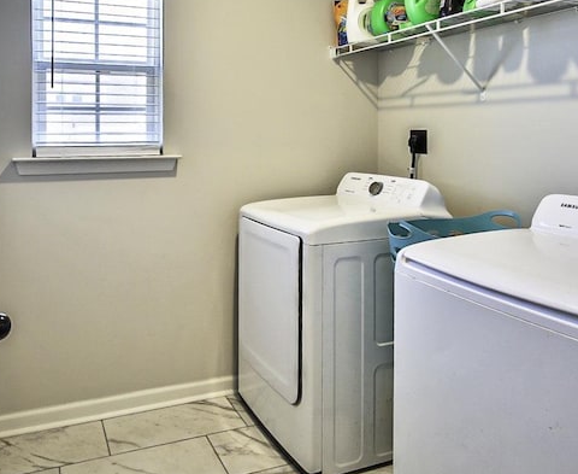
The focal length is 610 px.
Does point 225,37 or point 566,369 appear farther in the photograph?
point 225,37

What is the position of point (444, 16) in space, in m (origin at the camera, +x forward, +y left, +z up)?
(2.13, -0.55, 0.78)

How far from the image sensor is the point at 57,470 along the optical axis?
2.28m

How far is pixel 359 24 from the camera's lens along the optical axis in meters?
2.64

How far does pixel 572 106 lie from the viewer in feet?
6.36

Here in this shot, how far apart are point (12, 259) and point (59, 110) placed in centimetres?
62

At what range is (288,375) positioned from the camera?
2258mm

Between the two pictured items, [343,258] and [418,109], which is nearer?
[343,258]

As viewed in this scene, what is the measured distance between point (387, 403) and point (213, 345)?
929 mm

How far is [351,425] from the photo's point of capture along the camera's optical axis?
2200 millimetres

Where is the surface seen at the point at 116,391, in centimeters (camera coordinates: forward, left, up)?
(270, 75, -67)

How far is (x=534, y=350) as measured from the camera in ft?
3.79

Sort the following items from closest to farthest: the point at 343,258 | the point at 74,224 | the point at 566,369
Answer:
the point at 566,369, the point at 343,258, the point at 74,224

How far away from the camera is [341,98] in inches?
116

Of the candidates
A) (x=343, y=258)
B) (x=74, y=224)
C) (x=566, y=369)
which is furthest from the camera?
(x=74, y=224)

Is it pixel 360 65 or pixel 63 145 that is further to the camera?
pixel 360 65

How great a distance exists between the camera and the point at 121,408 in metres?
2.71

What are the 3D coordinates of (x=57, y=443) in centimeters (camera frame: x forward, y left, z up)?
(247, 91, -81)

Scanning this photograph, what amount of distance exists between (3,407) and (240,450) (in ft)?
3.20

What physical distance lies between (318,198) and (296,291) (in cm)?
74

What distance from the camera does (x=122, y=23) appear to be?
2.51 metres

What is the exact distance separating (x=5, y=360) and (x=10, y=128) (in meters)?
0.91

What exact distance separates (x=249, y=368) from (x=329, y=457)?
0.61 m
